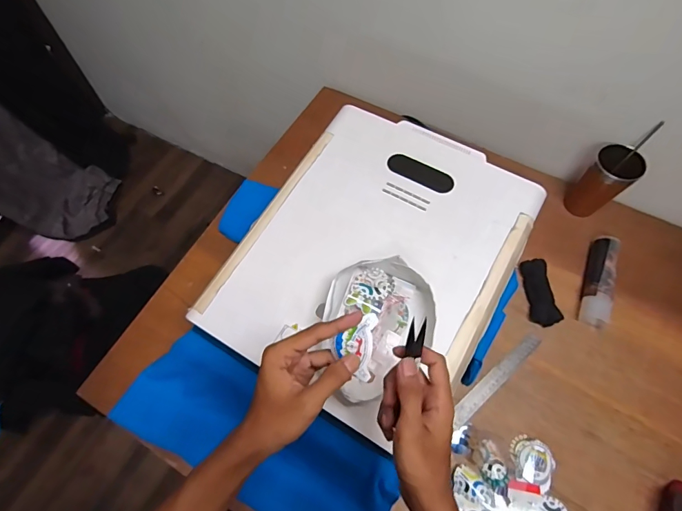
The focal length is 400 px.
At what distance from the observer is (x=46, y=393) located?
0.83 meters

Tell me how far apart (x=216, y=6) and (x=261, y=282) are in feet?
5.84

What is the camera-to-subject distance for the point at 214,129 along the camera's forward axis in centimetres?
202.0

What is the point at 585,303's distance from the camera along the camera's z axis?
0.78m

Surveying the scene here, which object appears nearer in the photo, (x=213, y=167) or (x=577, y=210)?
(x=577, y=210)

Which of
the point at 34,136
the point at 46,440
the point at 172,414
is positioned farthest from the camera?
the point at 34,136

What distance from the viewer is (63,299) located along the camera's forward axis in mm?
864

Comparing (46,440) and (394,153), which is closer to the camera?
(394,153)

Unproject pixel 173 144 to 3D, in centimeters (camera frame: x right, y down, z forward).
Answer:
(-85.9, -56.9, 200.3)

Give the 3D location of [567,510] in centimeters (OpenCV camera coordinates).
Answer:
(35.6, 40.5, 66.1)

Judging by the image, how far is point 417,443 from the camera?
35.3 centimetres

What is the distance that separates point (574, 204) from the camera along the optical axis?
865 millimetres

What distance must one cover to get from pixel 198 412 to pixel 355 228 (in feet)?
1.42

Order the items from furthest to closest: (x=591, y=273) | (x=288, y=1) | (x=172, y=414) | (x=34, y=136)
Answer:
(x=288, y=1), (x=34, y=136), (x=591, y=273), (x=172, y=414)

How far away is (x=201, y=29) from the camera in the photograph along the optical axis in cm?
187.1

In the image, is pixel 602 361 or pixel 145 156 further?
pixel 145 156

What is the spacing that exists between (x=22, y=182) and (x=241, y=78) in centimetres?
110.2

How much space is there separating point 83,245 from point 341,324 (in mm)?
1746

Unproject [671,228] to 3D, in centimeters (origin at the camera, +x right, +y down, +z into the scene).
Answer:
(65.7, -5.3, 84.7)

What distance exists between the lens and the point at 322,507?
0.65m

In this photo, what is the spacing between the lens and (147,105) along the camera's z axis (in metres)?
2.00

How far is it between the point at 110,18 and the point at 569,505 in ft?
7.98

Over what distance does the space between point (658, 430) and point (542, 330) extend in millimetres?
243
